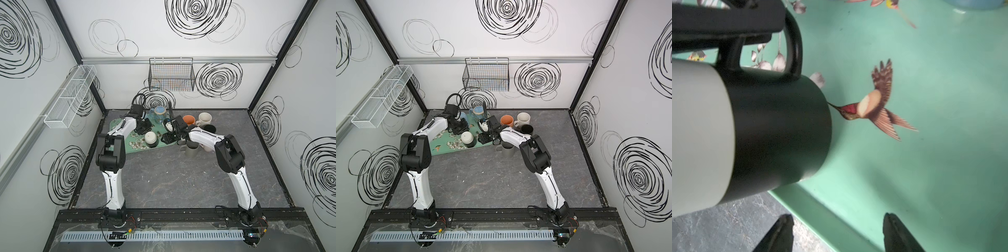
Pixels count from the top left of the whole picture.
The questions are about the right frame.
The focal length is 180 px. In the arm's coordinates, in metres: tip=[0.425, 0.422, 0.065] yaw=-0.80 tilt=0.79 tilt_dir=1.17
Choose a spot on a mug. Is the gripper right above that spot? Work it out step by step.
Mug: at (702, 135)
Spot straight below the gripper: (858, 206)
Gap right in the image: about -0.039 m
Gap up in the image: about 0.039 m
Image right, in the arm's axes = (cos(yaw), sin(yaw)) = (cos(-0.80), sin(-0.80)) = (0.697, -0.717)
Image up, in the arm's axes = (-sin(yaw), cos(yaw)) = (0.717, 0.697)
Move = gap right * image right + gap up * image up = -0.039 * (0.697, -0.717) + 0.039 * (0.717, 0.697) = (0.001, 0.055) m
Target = tip + move = (0.425, 0.422) + (0.001, 0.055) = (0.426, 0.477) m
Distance to move = sqrt(0.001^2 + 0.055^2) = 0.055 m
Lined up (within 0.02 m)? 0.055 >= 0.02, so no
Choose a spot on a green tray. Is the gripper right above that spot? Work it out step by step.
Green tray: at (972, 129)
Spot straight below the gripper: (858, 206)
Gap right in the image: about 0.083 m
Gap up in the image: about 0.051 m
Image right, in the arm's axes = (cos(yaw), sin(yaw)) = (cos(-0.80), sin(-0.80)) = (0.697, -0.717)
Image up, in the arm's axes = (-sin(yaw), cos(yaw)) = (0.717, 0.697)
Move = gap right * image right + gap up * image up = 0.083 * (0.697, -0.717) + 0.051 * (0.717, 0.697) = (0.094, -0.024) m
Target = tip + move = (0.425, 0.422) + (0.094, -0.024) = (0.519, 0.398) m
Distance to move = sqrt(0.094^2 + (-0.024)^2) = 0.097 m
Lined up (within 0.02 m)? 0.097 >= 0.02, so no
